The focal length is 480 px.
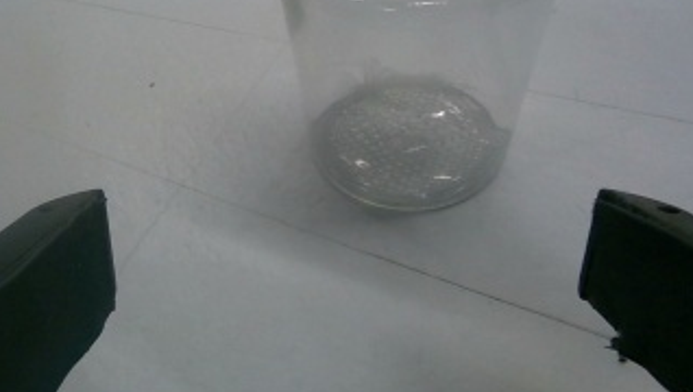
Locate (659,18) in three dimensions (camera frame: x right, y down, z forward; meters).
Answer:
(0.138, -0.079, 0.220)

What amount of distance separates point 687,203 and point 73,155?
0.782 ft

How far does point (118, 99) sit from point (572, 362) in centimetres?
21.2

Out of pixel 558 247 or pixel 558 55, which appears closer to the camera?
pixel 558 247

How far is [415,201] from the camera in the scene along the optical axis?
6.90 inches

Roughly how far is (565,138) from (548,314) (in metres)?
0.071

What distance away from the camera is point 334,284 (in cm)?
16.1

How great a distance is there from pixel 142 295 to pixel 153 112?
3.56 inches

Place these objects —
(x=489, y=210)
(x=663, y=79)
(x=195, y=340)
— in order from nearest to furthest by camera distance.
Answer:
(x=195, y=340) < (x=489, y=210) < (x=663, y=79)

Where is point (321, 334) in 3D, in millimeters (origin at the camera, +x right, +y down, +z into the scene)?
(-8, 44, 152)

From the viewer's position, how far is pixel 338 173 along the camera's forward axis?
184 mm

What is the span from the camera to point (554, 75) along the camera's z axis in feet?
0.675

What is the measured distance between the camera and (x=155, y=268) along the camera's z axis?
0.549ft

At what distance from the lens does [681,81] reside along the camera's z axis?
0.198m

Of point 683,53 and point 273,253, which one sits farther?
point 683,53

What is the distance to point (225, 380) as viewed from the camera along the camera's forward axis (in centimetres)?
14.5

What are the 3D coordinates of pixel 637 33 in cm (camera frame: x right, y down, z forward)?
(12.7, -7.1, 21.6)

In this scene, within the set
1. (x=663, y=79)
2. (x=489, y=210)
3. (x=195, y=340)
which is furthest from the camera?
(x=663, y=79)

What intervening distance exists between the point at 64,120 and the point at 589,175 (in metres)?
0.225

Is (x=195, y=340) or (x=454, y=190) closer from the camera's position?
(x=195, y=340)

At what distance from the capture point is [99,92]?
0.221 metres

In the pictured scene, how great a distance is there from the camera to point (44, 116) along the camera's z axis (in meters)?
0.214
